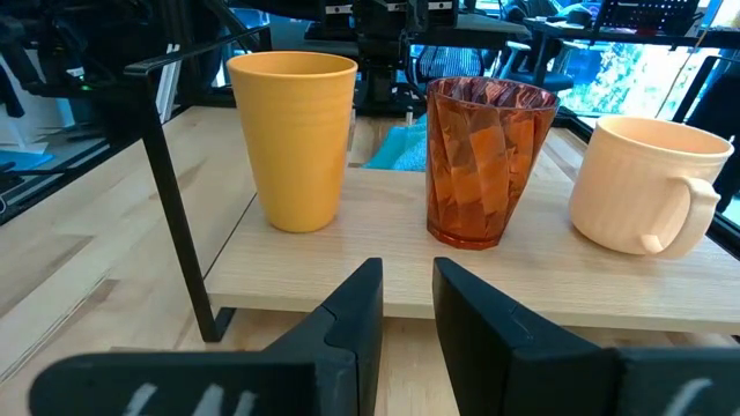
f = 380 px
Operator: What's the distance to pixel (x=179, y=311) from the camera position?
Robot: 264 mm
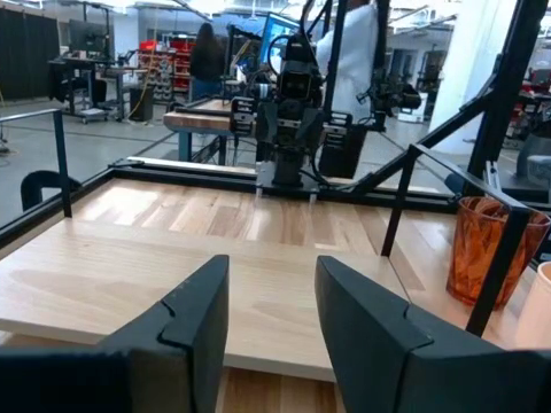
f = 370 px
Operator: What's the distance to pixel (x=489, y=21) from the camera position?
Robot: 3108 mm
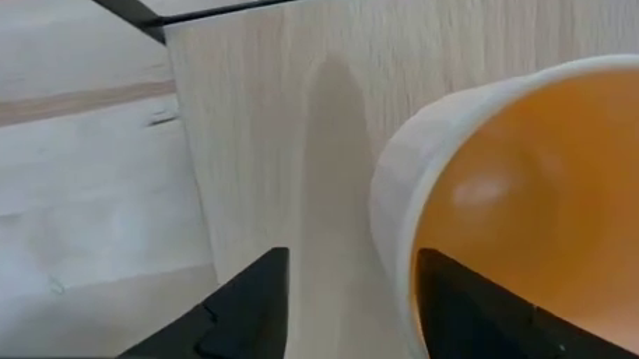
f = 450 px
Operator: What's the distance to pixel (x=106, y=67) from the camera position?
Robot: 228 mm
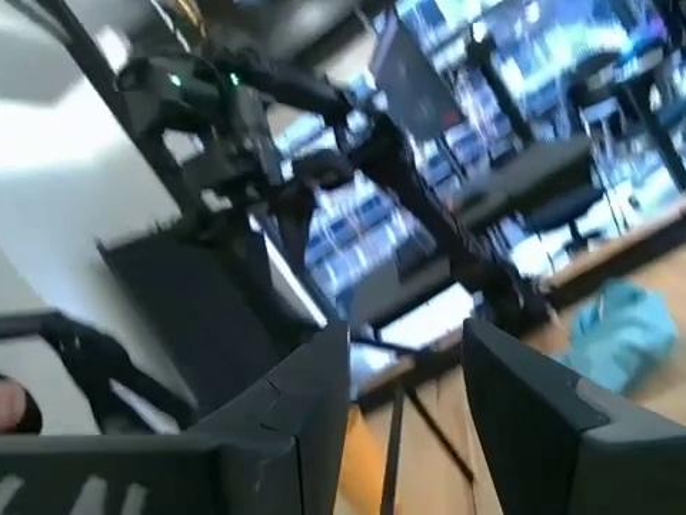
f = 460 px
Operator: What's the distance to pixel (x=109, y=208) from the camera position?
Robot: 3560 mm
